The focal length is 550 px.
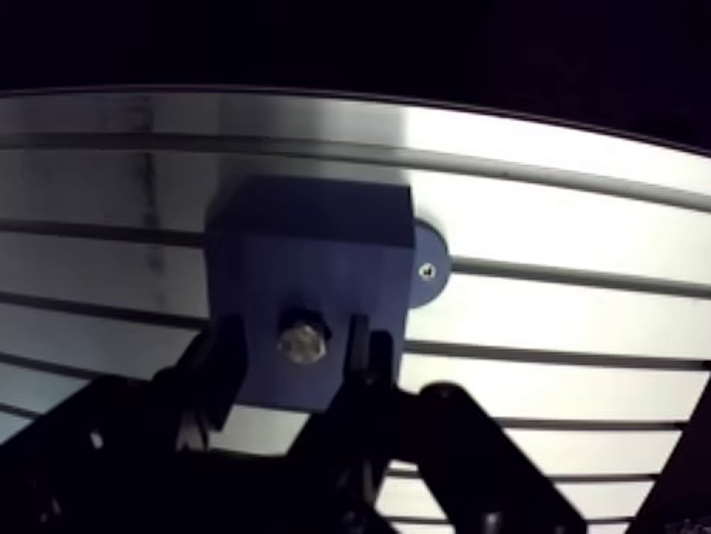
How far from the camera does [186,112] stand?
238mm

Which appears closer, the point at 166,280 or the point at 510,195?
the point at 510,195

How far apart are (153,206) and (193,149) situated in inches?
1.42

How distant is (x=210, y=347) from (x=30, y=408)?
27.8 centimetres

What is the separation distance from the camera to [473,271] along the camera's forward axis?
0.27m

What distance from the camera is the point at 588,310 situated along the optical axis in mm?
267

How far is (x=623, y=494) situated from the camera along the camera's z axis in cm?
33.1

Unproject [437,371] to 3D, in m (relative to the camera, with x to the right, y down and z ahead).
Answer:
(0.044, 0.057, 0.290)

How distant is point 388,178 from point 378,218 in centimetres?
4.8

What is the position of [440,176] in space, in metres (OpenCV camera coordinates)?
(0.038, -0.041, 0.243)

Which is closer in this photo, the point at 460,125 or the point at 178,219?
the point at 460,125

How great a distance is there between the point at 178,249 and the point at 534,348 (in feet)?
0.64

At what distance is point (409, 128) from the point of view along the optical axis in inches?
9.24

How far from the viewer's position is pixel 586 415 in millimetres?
299

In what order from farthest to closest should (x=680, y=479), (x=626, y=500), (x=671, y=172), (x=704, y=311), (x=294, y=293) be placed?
(x=680, y=479) → (x=626, y=500) → (x=704, y=311) → (x=671, y=172) → (x=294, y=293)

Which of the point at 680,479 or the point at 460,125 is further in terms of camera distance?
the point at 680,479

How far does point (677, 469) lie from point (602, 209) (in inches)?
73.19

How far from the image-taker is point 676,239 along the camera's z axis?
0.24m

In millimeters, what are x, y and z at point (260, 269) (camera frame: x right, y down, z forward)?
(-33, 1, 187)

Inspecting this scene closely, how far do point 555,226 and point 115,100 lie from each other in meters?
0.22

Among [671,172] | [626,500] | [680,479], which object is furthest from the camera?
[680,479]

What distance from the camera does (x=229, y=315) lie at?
17.6cm

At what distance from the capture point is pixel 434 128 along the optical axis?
0.23 metres
